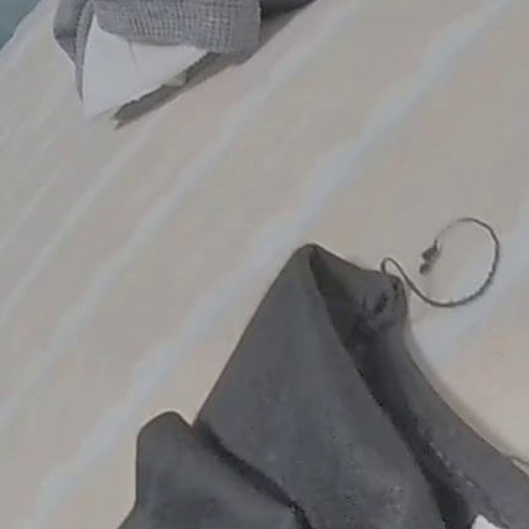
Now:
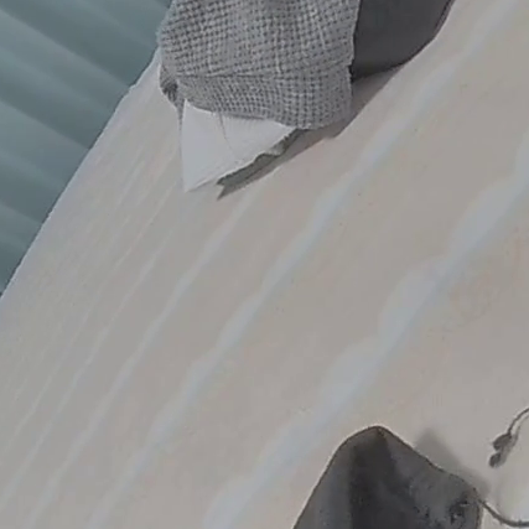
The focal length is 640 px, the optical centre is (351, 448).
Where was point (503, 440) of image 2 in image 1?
[430, 252]
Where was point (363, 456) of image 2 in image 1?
[314, 259]
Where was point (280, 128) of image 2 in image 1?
[192, 52]
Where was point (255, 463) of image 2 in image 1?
[182, 324]
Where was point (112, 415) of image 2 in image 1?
[4, 332]
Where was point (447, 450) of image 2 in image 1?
[379, 267]
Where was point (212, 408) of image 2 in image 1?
[127, 293]
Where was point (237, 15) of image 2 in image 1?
out of view
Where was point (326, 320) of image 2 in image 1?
[247, 199]
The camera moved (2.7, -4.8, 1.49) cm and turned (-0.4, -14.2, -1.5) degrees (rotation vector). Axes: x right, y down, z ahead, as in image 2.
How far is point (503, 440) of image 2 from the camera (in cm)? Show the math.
In image 1: (430, 252)
Lens distortion: small
Corrected for the turn = (430, 252) rotated by (0.4, 14.2, 1.5) degrees = (606, 238)
Disparity in y = 238 − 440 = -202 px
Pixels from centre = 238 − 448 = -210 px
Depth = (focal length × move down − pixels from centre × move ahead) ÷ disparity = (640 × (-4.8) − (-210) × 1.49) ÷ (-202) = (-3072 − (-312.9)) ÷ (-202) = -2759.1 ÷ (-202) = 13.7 cm
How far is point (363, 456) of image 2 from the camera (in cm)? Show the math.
In image 1: (314, 259)
Lens distortion: small
Corrected for the turn = (314, 259) rotated by (0.4, 14.2, 1.5) degrees = (479, 252)
Disparity in y = 252 − 456 = -204 px
Pixels from centre = 252 − 448 = -196 px
Depth = (focal length × move down − pixels from centre × move ahead) ÷ disparity = (640 × (-4.8) − (-196) × 1.49) ÷ (-204) = (-3072 − (-292.04)) ÷ (-204) = -2779.96 ÷ (-204) = 13.6 cm
